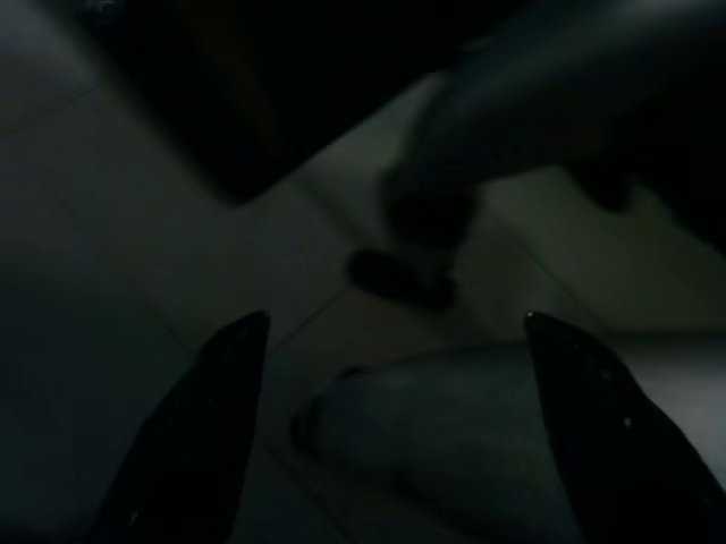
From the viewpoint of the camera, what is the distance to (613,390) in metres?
0.079

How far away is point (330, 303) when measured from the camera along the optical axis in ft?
2.319

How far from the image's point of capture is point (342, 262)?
73.4 cm

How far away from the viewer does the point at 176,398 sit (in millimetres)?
75

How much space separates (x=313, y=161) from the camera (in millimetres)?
797
